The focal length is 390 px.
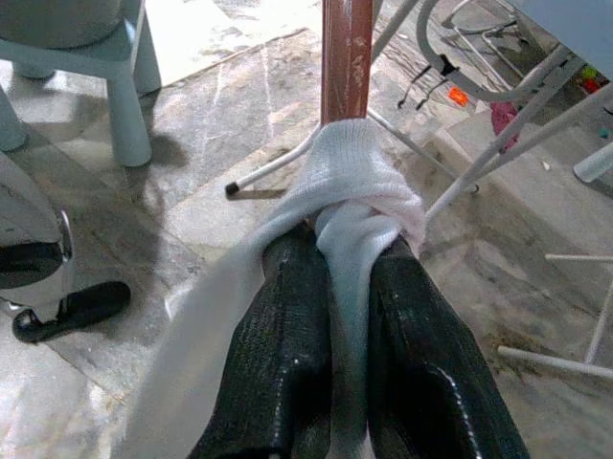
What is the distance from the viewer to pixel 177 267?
2.742 ft

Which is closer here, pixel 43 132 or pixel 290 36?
pixel 43 132

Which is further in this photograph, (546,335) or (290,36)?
(290,36)

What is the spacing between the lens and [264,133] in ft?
3.484

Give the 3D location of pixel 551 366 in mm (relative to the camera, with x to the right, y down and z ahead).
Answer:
(617, 354, 979)

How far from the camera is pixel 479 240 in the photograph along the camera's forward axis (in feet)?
3.655

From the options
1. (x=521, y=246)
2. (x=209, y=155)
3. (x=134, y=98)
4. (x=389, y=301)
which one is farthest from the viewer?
(x=521, y=246)

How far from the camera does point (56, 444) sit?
636mm

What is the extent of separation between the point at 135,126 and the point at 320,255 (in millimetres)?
879

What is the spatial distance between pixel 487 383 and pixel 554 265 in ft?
4.332

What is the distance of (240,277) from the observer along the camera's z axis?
92 mm

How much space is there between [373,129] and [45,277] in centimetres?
47.1

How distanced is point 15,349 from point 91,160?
422 millimetres

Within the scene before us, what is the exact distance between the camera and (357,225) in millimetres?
75

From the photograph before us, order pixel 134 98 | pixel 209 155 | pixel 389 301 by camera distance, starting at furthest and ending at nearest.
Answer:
pixel 209 155
pixel 134 98
pixel 389 301

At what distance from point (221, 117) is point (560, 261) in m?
1.081

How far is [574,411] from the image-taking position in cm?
94.0

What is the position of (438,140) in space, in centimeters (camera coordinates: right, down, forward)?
(43.1, -28.1, 127.3)

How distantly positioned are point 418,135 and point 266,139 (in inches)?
20.04

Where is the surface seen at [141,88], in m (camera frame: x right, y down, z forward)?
(-0.419, -0.351, 0.991)

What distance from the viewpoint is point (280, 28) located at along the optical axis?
1.285 m

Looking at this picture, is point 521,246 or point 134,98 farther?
point 521,246

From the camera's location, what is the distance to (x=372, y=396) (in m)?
0.065
